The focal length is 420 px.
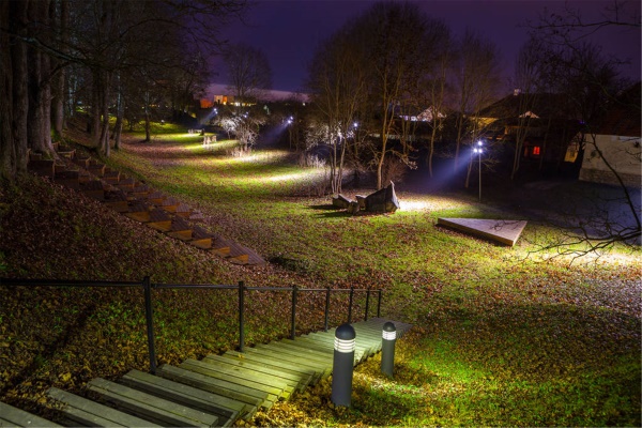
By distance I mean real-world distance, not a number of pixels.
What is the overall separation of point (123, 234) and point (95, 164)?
747cm

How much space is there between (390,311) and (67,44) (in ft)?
30.4

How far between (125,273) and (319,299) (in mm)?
5135

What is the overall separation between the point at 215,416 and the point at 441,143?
3701 cm

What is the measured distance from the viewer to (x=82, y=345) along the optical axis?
178 inches

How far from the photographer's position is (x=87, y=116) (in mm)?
39375

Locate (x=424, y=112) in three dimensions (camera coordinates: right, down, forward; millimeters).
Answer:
(8246, -8076, 33656)

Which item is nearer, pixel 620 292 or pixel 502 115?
pixel 620 292

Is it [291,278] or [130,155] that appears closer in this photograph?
[291,278]

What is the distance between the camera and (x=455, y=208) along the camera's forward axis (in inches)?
952

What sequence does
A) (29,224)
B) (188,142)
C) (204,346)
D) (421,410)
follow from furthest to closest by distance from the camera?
(188,142), (29,224), (204,346), (421,410)

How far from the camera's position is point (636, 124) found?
2617cm

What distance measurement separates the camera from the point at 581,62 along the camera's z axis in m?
6.75

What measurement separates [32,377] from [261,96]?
5094cm

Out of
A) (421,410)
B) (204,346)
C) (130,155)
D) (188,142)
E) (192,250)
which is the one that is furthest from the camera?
(188,142)

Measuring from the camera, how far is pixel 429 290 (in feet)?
40.7

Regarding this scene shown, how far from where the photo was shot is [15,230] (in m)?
6.66

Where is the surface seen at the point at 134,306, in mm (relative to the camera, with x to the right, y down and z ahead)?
(-2615, 1296, 5902)

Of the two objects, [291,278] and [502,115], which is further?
[502,115]

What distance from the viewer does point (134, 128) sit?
55.9 metres

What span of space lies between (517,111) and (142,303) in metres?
33.8

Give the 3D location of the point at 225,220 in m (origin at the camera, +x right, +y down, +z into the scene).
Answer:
(-4.02, 0.29, 17.69)

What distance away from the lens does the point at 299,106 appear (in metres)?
49.1
